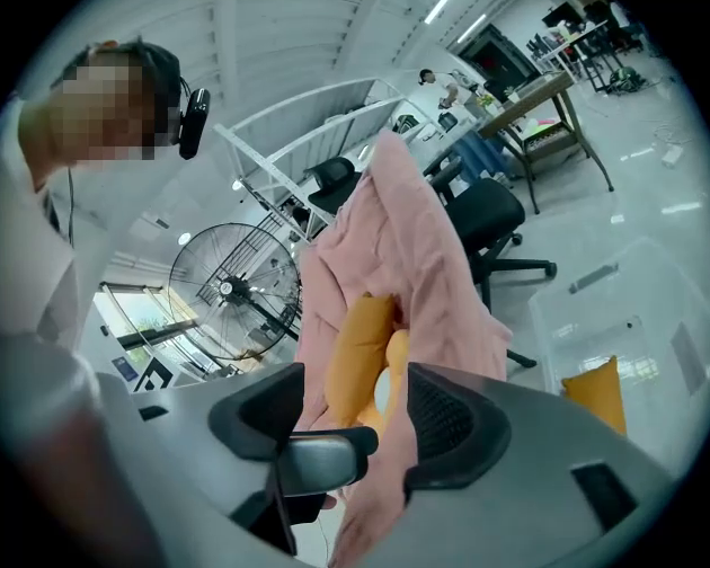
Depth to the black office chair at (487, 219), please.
Approximately 18.7 inches.
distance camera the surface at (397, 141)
Around 10.2 inches.
